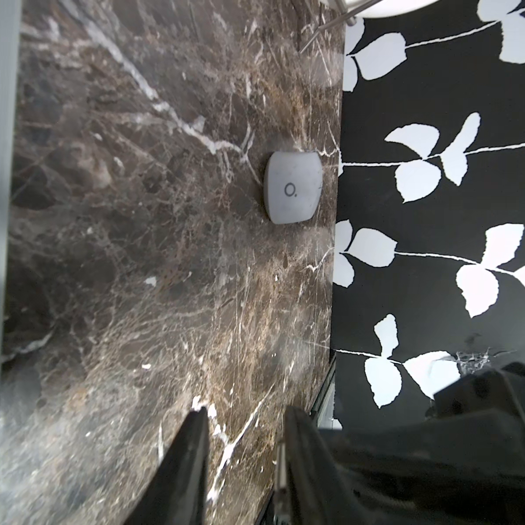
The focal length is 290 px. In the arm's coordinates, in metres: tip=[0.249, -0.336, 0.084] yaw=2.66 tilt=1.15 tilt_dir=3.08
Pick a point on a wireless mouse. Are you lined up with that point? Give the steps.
Wireless mouse: pixel (292, 188)
Going straight down, the gripper lands at: (98, 374)
Error right in the picture ~ 0.172 m
Error up in the picture ~ 0.090 m
Picture right, in the arm's axes = (cos(yaw), sin(yaw)) = (cos(2.66), sin(2.66)) = (-0.886, 0.463)
Picture up, in the arm's axes = (-sin(yaw), cos(yaw)) = (-0.463, -0.886)
Move = error right * picture right + error up * picture up = 0.172 * (-0.886, 0.463) + 0.090 * (-0.463, -0.886) = (-0.194, 0.000) m
New position = tip + move = (0.249, -0.336) + (-0.194, 0.000) = (0.055, -0.336) m
Length of the move = sqrt((-0.194)**2 + 0.000**2) = 0.194 m
Lined up (within 0.02 m)? 0.194 >= 0.02, so no
